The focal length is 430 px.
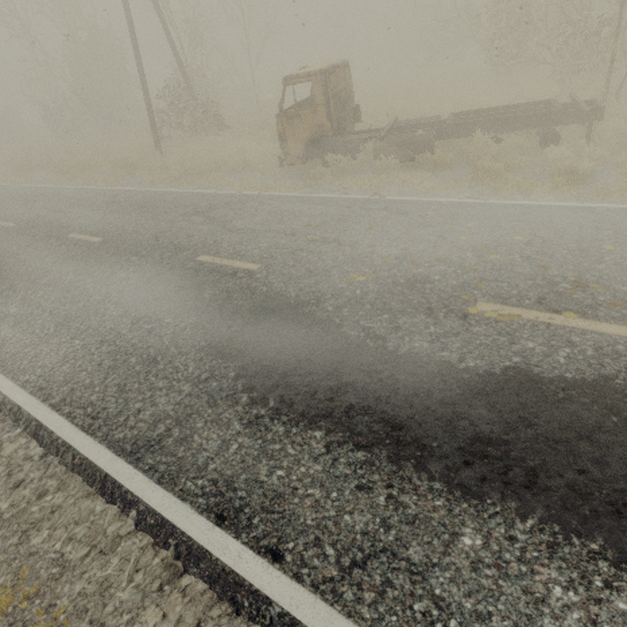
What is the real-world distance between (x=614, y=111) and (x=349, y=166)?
674cm

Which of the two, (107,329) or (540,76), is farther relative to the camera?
(540,76)

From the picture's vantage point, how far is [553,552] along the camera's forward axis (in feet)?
9.20

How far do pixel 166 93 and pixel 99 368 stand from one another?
757 inches

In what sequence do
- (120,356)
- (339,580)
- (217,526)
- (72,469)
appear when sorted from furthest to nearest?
(120,356), (72,469), (217,526), (339,580)

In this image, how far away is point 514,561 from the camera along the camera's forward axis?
2.80 metres

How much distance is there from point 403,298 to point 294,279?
1.75 meters

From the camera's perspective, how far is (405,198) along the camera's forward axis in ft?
29.3

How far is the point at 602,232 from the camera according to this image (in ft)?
20.3

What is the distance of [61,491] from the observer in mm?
4132

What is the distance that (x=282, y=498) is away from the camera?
3.49 meters

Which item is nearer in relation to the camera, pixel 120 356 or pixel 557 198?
pixel 120 356

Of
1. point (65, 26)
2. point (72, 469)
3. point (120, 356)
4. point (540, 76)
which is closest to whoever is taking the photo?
point (72, 469)

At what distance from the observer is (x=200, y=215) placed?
10221 millimetres

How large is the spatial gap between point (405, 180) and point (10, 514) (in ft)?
31.2

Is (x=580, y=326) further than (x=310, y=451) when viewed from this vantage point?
Yes

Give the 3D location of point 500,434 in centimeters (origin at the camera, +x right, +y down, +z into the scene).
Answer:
(153, 100, 358)

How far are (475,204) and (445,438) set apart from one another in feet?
18.4

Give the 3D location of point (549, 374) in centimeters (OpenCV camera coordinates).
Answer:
(216, 56, 403)

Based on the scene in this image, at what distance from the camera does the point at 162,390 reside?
193 inches

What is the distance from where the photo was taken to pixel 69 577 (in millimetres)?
3404

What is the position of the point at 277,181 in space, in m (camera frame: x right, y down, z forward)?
(-1.08, -3.83, 12.52)
